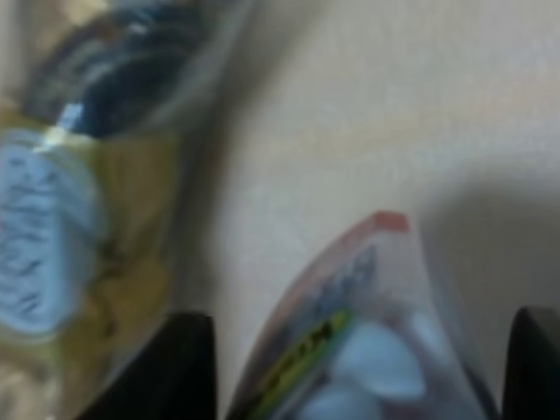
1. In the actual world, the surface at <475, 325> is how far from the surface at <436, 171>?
1.2 inches
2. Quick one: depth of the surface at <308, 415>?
3.5 inches
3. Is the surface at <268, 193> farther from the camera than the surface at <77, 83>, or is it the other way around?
The surface at <268, 193>
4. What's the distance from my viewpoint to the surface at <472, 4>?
5.9 inches
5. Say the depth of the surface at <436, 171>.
6.0 inches
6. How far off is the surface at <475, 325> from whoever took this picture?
6.3 inches
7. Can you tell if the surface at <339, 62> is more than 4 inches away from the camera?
Yep
